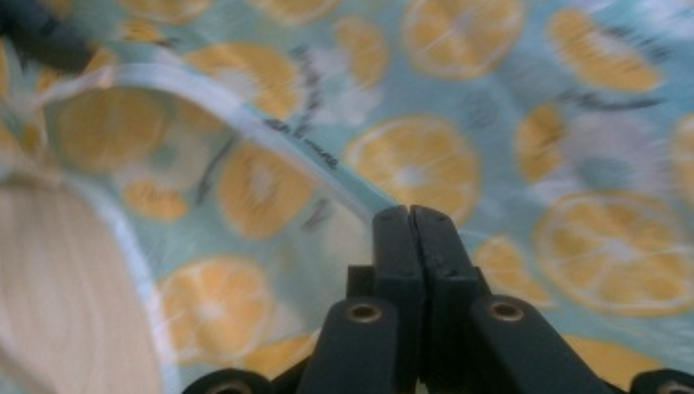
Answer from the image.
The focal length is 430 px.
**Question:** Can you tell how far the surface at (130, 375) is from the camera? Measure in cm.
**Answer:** About 15.6 centimetres from the camera.

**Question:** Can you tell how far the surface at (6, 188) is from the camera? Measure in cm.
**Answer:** About 19.3 centimetres from the camera.

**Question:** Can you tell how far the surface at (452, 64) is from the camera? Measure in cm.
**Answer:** About 18.3 centimetres from the camera.

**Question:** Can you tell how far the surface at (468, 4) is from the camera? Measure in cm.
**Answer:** About 19.4 centimetres from the camera.

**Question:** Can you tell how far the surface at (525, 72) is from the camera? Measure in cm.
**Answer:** About 17.8 centimetres from the camera.

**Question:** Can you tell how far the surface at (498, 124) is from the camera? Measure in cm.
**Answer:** About 17.0 centimetres from the camera.

